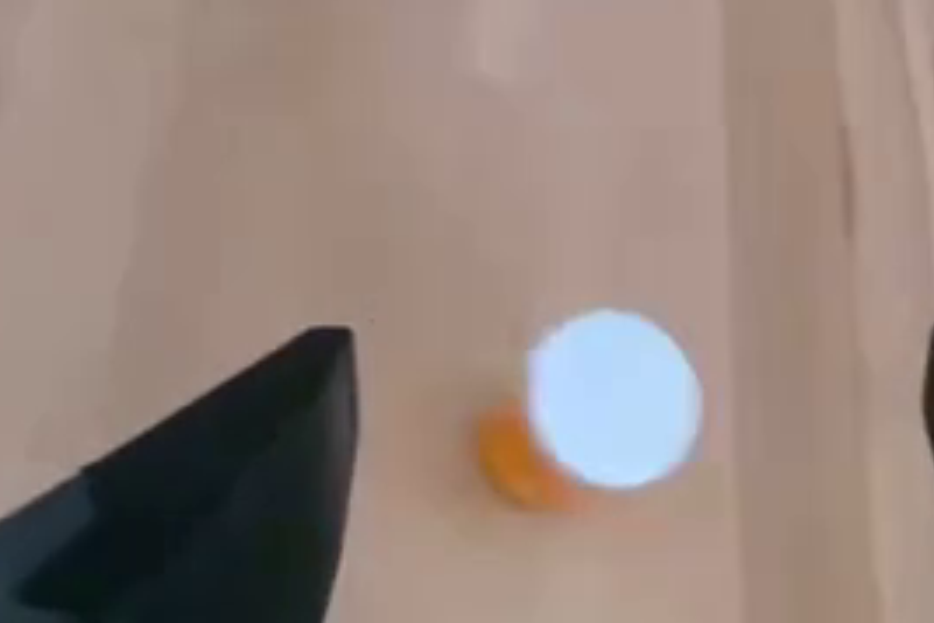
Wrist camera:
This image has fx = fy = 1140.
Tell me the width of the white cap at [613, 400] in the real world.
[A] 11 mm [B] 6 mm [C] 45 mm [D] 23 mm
C
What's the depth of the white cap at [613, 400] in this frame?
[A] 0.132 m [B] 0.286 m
B
